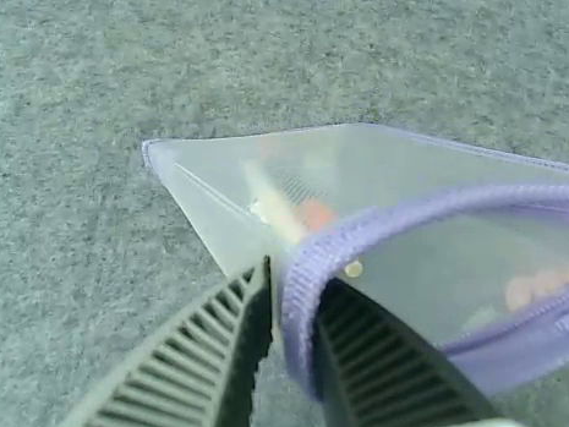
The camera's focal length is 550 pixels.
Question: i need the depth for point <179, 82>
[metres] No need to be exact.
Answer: 0.33 metres

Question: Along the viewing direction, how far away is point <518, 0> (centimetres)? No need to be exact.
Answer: 38 centimetres

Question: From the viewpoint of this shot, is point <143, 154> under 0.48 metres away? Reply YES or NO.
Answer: YES

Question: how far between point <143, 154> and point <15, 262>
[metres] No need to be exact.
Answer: 0.08 metres

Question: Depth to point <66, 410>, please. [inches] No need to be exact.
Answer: 10 inches

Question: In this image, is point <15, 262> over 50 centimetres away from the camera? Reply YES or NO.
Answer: NO

